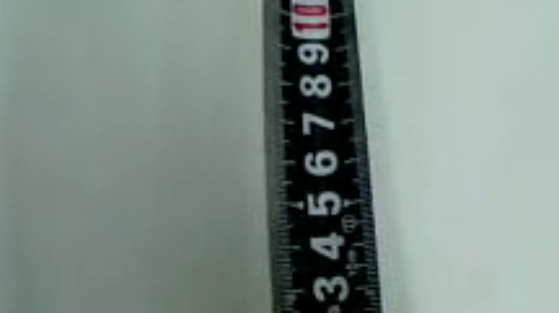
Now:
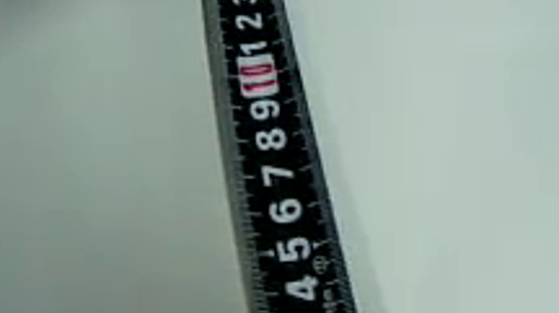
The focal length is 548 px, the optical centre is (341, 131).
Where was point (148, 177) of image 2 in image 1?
[183, 11]
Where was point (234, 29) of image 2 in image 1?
out of view
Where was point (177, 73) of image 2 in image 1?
out of view
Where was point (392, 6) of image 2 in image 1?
out of view
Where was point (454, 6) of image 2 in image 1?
out of view
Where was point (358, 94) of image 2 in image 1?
out of view
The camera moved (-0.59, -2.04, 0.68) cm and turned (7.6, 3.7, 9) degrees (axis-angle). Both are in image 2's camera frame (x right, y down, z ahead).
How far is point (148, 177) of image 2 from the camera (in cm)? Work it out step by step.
Match in image 1: (183, 11)
Lens distortion: too large to triangulate
Depth by eye ≈ 15.4 cm
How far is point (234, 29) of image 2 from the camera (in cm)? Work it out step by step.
Match in image 1: out of view, so can't triangulate
Depth by eye ≈ 14.6 cm
